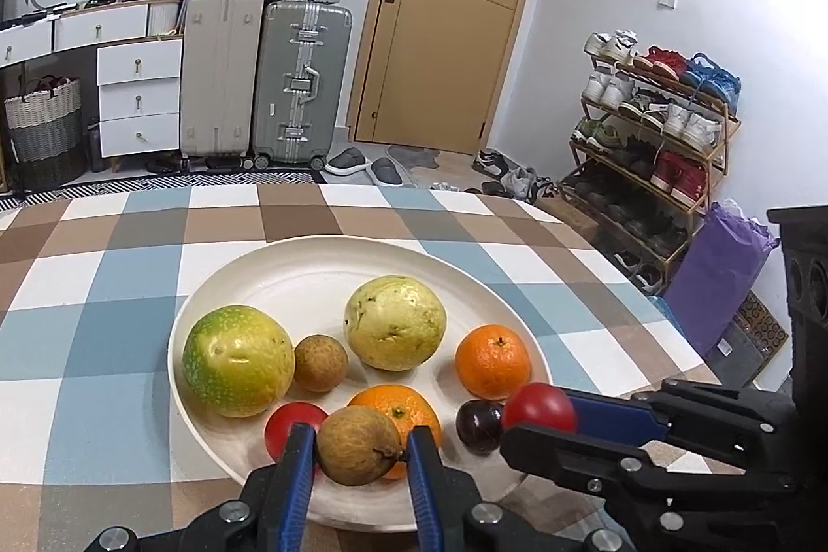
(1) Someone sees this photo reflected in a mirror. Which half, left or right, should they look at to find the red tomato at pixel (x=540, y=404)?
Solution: left
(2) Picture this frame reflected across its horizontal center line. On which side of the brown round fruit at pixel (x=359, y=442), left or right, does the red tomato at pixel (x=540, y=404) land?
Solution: right
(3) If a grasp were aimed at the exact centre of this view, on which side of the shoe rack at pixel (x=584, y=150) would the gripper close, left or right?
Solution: left
